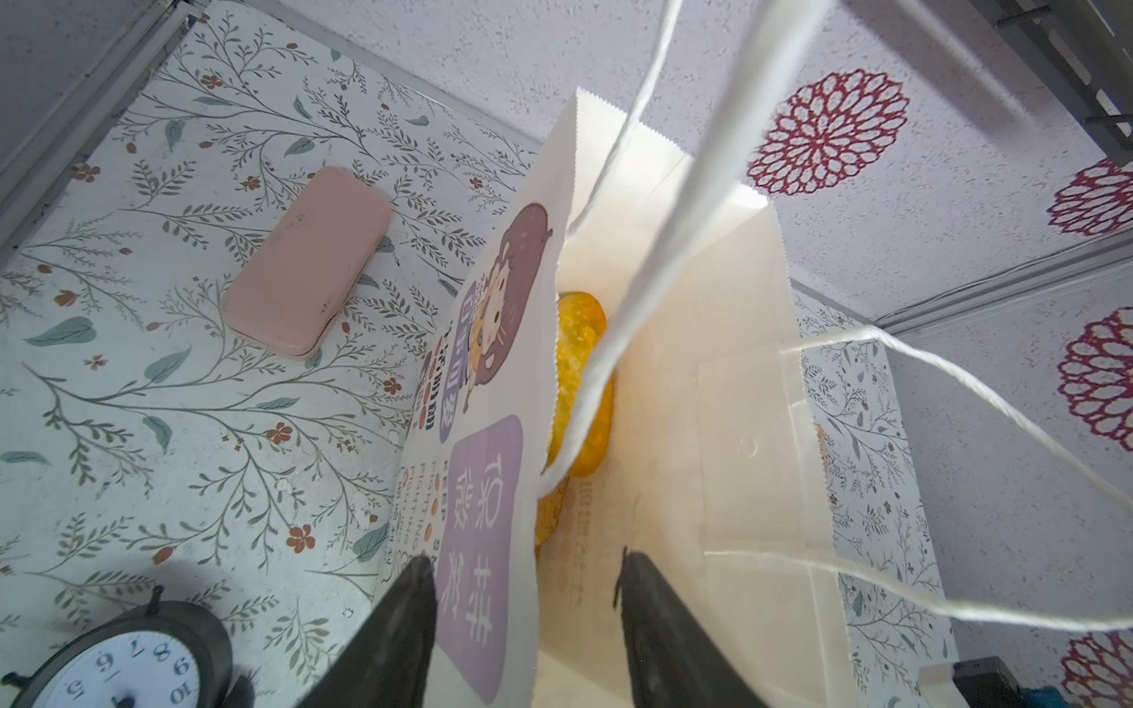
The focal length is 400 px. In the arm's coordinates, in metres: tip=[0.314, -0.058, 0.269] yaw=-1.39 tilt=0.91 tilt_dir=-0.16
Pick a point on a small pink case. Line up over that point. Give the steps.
Small pink case: at (307, 257)
Spot straight below the gripper: (530, 579)
Offset right in the picture ~ -0.097 m
Offset up in the picture ~ 0.202 m
Picture right, in the arm's axes = (cos(yaw), sin(yaw)) = (cos(-1.39), sin(-1.39)) = (0.180, -0.984)
Picture up, in the arm's axes = (-sin(yaw), cos(yaw)) = (0.984, 0.180)
Move = offset right * picture right + offset up * picture up = -0.097 * (0.180, -0.984) + 0.202 * (0.984, 0.180) = (0.181, 0.132) m
Goal = tip + move = (0.314, -0.058) + (0.181, 0.132) = (0.495, 0.074) m
Distance to move = sqrt(0.181**2 + 0.132**2) = 0.224 m
Lined up before the move (within 0.02 m)? 0.224 >= 0.02, so no
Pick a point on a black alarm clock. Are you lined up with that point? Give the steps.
Black alarm clock: at (123, 668)
Spot straight below the gripper: (530, 579)
Offset right in the picture ~ -0.143 m
Offset up in the picture ~ -0.059 m
Picture right, in the arm's axes = (cos(yaw), sin(yaw)) = (cos(-1.39), sin(-1.39)) = (0.180, -0.984)
Picture up, in the arm's axes = (-sin(yaw), cos(yaw)) = (0.984, 0.180)
Move = offset right * picture right + offset up * picture up = -0.143 * (0.180, -0.984) + (-0.059) * (0.984, 0.180) = (-0.084, 0.130) m
Goal = tip + move = (0.314, -0.058) + (-0.084, 0.130) = (0.230, 0.072) m
Distance to move = sqrt((-0.084)**2 + 0.130**2) = 0.155 m
Lined up (within 0.02 m)? 0.155 >= 0.02, so no
